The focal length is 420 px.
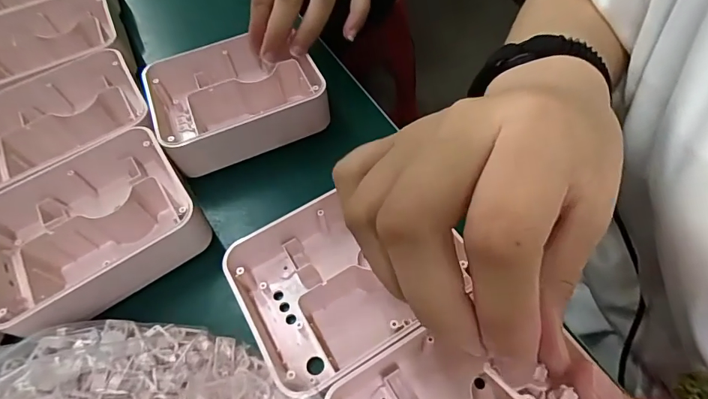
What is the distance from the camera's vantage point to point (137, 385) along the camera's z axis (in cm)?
22.1

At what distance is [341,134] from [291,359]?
0.592 feet

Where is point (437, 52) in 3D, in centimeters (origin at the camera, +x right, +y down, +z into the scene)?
(22.7, -39.9, 113.9)

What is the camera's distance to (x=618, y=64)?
0.26 metres

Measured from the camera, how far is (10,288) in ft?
0.89

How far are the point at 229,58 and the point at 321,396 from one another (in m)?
0.28

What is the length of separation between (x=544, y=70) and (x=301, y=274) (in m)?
0.18

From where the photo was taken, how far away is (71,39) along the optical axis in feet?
1.19

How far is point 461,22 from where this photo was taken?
1.16 m

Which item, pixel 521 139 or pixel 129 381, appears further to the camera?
pixel 129 381

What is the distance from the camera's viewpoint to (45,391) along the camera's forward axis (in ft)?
0.71

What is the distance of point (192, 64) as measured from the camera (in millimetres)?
345

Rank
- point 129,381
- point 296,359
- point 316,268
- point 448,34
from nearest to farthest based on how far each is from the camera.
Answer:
point 129,381 → point 296,359 → point 316,268 → point 448,34

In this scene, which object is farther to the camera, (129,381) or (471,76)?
(471,76)

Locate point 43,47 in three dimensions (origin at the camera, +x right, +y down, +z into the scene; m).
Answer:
(-0.264, -0.129, 0.357)

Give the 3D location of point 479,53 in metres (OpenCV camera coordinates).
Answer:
(0.357, -0.413, 1.191)

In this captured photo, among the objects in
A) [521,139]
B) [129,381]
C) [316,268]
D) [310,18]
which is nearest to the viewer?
[521,139]

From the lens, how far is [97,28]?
37.3 centimetres

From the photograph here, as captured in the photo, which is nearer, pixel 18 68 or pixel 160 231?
pixel 160 231

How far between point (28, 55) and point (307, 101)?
25.2cm

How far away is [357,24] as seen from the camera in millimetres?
322

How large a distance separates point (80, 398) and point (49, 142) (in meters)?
0.20

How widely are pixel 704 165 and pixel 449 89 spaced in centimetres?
105.6
